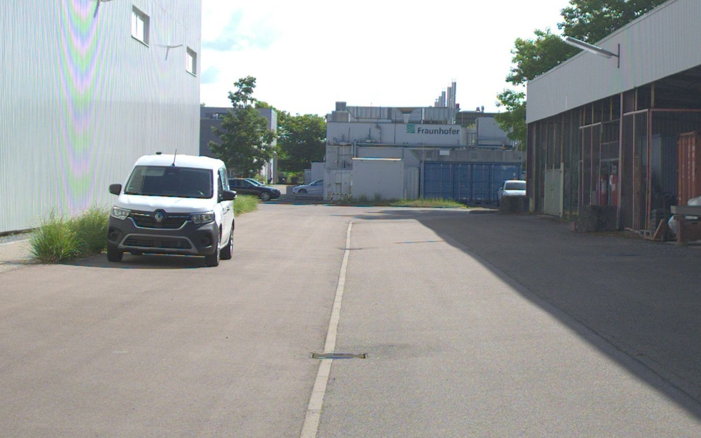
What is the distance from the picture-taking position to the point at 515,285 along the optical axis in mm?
23615

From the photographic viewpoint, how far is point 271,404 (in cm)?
1156

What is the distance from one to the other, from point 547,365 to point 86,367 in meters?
3.72

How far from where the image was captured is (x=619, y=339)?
15.7 m

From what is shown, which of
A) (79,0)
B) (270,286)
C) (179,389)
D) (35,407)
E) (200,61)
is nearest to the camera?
(35,407)

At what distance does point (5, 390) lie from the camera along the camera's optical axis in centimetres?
1163

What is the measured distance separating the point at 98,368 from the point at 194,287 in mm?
9241

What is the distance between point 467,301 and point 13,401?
10.4 metres

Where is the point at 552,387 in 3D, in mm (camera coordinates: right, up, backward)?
(1478, -1230, -12314)

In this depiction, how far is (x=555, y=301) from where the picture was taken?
20.4m

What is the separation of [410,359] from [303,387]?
86.9 inches

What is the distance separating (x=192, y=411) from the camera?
11071 millimetres

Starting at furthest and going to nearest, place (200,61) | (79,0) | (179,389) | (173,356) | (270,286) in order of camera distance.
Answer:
(200,61) > (79,0) > (270,286) > (173,356) > (179,389)

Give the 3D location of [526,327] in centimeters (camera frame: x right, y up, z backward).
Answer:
(181, -111, -1720)

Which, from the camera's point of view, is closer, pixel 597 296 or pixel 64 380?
pixel 64 380

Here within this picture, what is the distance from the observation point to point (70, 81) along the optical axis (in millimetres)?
38687

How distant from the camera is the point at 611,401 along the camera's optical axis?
11494 mm

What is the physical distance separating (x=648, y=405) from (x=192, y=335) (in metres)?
6.08

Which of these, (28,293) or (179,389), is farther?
(28,293)

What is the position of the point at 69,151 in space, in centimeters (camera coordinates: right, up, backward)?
(-650, 155, -3883)

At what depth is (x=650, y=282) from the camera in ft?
79.0

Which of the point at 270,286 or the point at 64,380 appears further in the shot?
the point at 270,286

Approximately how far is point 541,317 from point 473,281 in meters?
6.34
